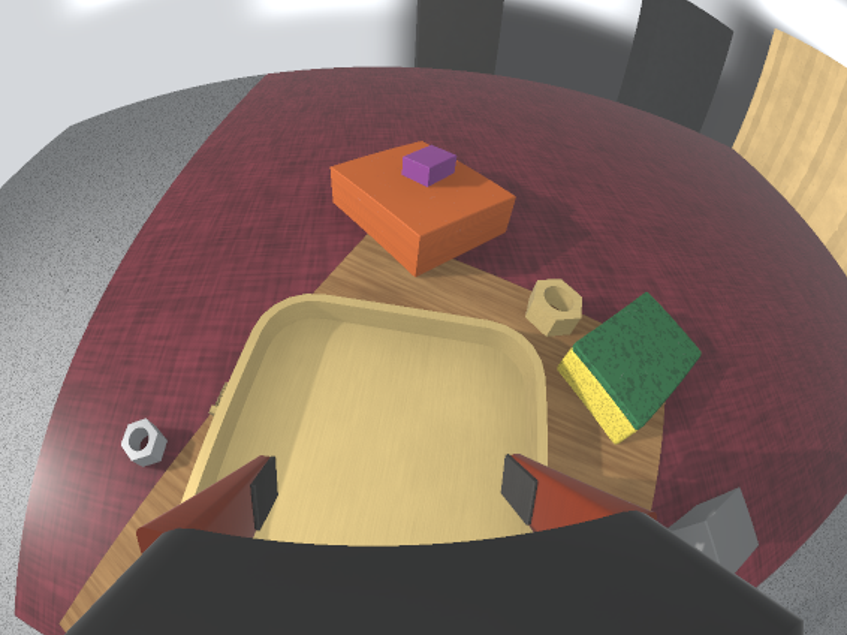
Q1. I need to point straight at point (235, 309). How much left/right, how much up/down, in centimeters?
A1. Left by 11.1 cm and up by 6.9 cm

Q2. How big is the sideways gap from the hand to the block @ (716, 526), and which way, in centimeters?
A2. Right by 18.5 cm

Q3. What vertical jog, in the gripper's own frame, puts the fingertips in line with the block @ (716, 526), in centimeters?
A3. Down by 5.6 cm

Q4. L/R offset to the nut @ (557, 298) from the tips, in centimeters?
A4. Right by 13.9 cm

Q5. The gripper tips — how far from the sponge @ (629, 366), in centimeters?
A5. 17.5 cm

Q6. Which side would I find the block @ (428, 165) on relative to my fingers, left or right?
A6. Right

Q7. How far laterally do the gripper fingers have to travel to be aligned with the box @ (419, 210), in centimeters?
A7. Right by 3.1 cm

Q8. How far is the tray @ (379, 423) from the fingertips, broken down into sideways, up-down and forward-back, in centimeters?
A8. Left by 0.2 cm, up by 0.0 cm and forward by 8.0 cm

